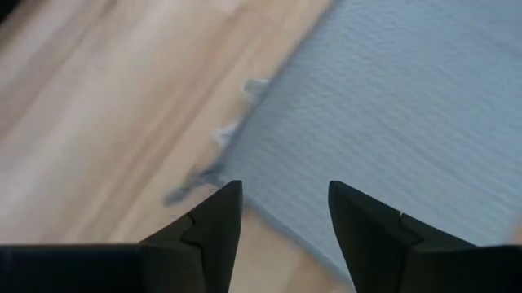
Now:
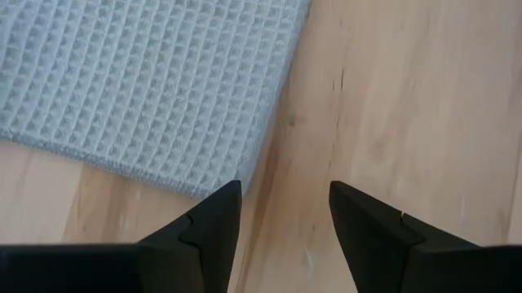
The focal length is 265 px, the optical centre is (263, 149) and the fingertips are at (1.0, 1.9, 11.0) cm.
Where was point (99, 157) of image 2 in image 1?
[316, 250]
